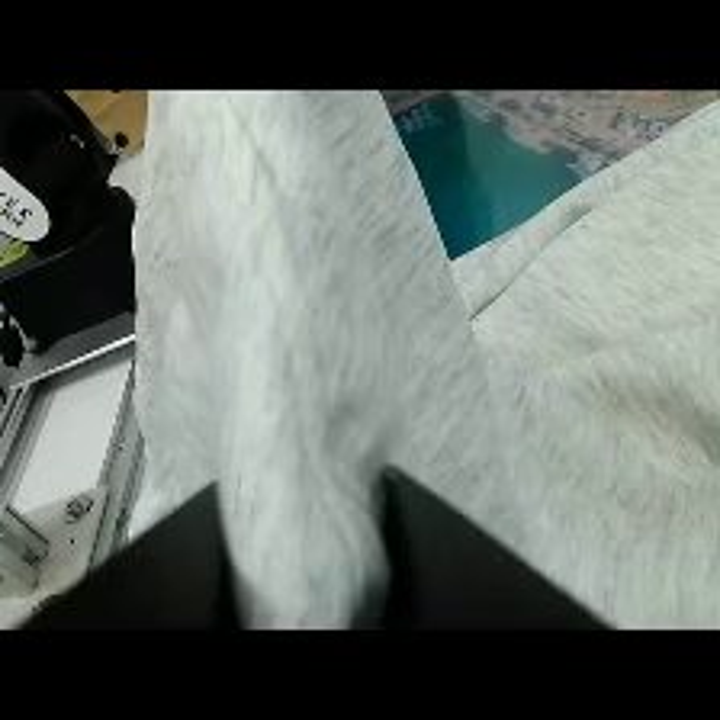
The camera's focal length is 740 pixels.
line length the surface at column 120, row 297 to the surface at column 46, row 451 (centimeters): 15.2
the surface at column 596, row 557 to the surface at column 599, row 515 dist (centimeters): 1.8
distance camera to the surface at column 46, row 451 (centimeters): 56.9
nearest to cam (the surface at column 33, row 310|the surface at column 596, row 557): surface at column 596, row 557
